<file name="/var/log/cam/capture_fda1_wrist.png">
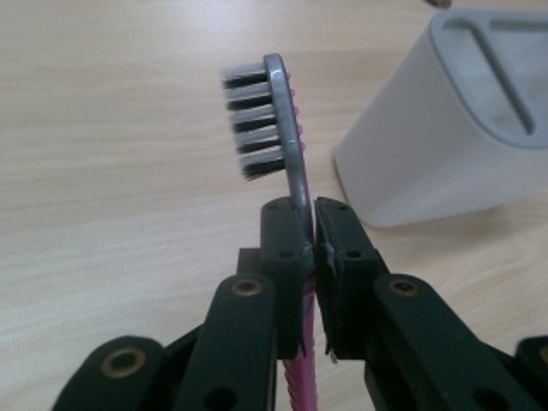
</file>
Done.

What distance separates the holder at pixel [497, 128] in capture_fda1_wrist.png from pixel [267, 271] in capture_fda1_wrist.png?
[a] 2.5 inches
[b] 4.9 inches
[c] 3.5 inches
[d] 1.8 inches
b
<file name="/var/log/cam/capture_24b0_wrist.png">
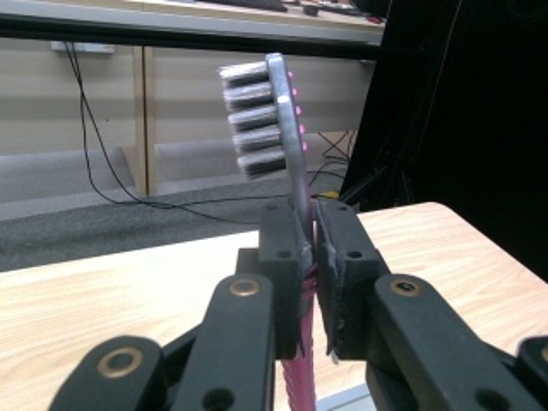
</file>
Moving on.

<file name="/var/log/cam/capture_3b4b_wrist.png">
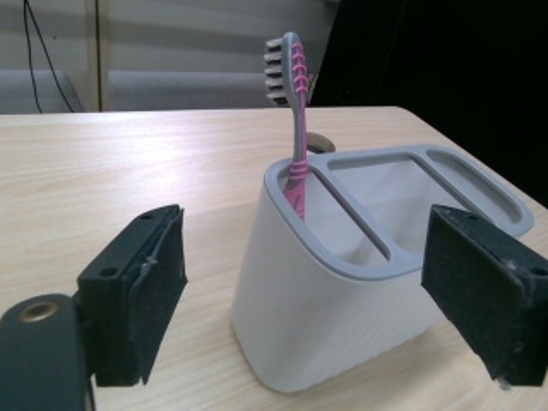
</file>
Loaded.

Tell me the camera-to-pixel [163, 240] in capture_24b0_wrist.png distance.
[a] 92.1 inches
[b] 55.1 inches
b
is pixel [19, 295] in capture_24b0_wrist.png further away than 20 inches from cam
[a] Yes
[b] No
b
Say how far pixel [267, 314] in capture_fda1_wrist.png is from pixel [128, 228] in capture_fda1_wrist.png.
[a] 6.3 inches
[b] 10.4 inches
a
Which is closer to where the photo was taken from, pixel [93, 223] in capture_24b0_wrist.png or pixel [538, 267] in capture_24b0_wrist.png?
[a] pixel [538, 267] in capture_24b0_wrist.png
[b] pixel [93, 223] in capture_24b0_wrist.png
a
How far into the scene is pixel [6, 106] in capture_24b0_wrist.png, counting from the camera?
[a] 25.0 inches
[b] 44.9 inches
b
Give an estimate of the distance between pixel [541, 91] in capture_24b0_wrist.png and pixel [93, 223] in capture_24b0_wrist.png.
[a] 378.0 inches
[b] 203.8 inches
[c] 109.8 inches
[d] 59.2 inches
d
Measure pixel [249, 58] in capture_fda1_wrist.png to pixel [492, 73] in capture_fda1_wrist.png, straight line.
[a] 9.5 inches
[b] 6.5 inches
b
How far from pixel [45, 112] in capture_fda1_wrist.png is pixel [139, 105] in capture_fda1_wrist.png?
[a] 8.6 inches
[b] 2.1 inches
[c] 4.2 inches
b
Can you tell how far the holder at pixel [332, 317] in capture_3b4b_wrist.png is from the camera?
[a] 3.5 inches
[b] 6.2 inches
b
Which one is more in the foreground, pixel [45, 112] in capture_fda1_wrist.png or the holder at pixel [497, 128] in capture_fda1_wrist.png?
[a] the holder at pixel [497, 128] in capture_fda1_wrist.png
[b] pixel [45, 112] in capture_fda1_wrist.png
a
